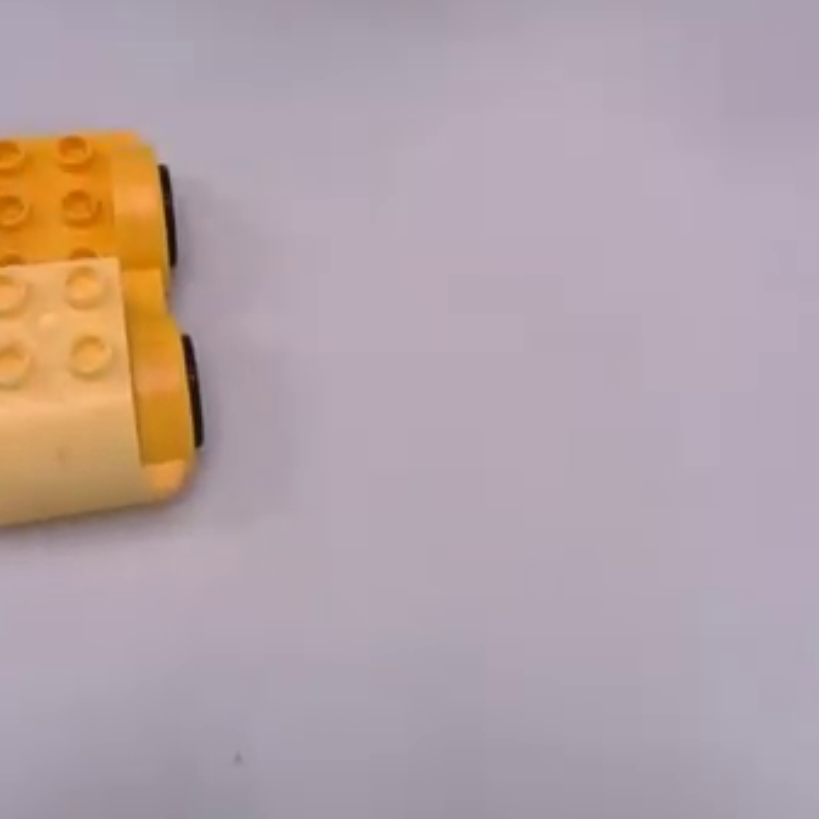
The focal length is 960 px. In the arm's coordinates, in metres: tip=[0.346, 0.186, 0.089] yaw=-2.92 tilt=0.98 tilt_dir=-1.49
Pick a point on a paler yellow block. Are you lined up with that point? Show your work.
Paler yellow block: pixel (47, 424)
Going straight down, the gripper lands at: (265, 737)
Gap right in the image ≈ -0.050 m
Gap up in the image ≈ 0.053 m
Image right, in the arm's axes = (cos(yaw), sin(yaw)) = (cos(-2.92), sin(-2.92)) = (-0.976, -0.220)
Image up, in the arm's axes = (-sin(yaw), cos(yaw)) = (0.220, -0.976)
Move = gap right × image right + gap up × image up = -0.050 × (-0.976, -0.220) + 0.053 × (0.220, -0.976) = (0.060, -0.041) m
Goal = tip + move = (0.346, 0.186) + (0.060, -0.041) = (0.406, 0.145) m
Length of the move = √(0.060² + (-0.041)²) = 0.073 m
Lined up (within 0.02 m)? 0.073 ≥ 0.02, so no
